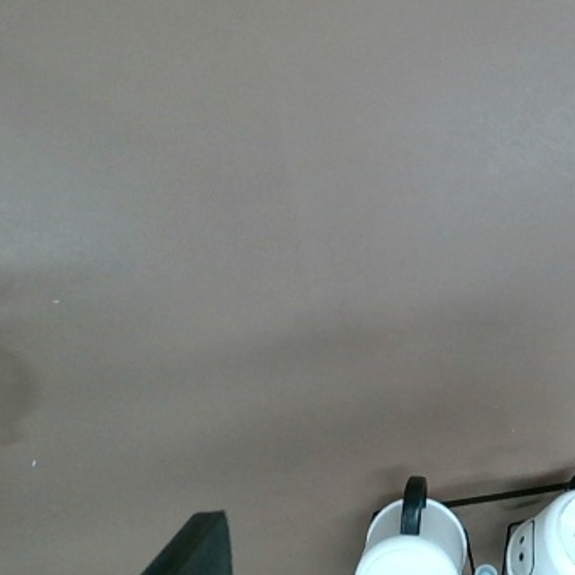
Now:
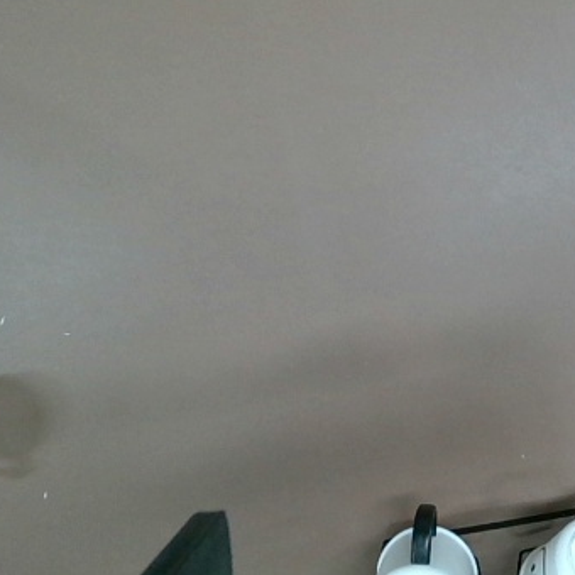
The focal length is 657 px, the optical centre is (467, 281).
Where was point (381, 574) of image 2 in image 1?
[370, 544]
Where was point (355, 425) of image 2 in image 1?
[347, 397]
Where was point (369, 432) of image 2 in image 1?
[360, 404]
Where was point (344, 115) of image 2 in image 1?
[338, 84]
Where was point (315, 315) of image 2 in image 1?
[307, 286]
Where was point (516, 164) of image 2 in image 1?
[512, 138]
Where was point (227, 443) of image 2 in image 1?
[218, 414]
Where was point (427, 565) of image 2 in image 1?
[416, 536]
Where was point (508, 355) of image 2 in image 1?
[500, 330]
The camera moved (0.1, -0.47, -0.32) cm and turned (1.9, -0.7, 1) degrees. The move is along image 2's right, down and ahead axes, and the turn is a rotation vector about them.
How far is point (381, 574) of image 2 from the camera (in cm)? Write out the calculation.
Same point in image 1: (370, 544)
Lens distortion: small
With the camera's turn undone = (370, 544) rotated by (-1.9, 0.7, -1) degrees = (382, 571)
Disparity in y = 571 − 574 = -3 px, too small to triangulate
Estimated depth ≈ 54.8 cm
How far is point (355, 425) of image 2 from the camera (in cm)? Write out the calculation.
Same point in image 1: (347, 397)
Lens distortion: small
With the camera's turn undone = (347, 397) rotated by (-1.9, 0.7, -1) degrees = (357, 421)
Disparity in y = 421 − 425 = -4 px, too small to triangulate
Estimated depth ≈ 66.4 cm
